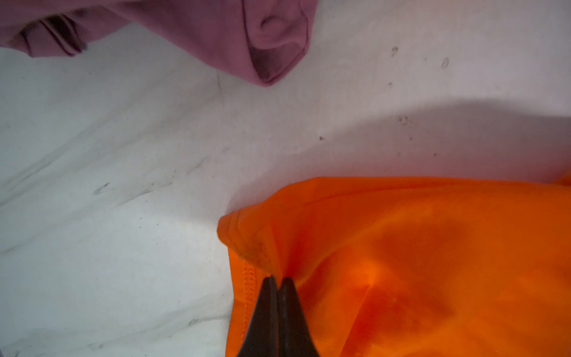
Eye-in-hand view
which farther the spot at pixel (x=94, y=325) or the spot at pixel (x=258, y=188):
the spot at pixel (x=94, y=325)
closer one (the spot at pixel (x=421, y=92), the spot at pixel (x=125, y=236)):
the spot at pixel (x=421, y=92)
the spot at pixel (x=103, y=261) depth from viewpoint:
0.146 m
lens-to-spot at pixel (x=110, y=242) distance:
0.140 m
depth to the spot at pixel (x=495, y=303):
0.093 m
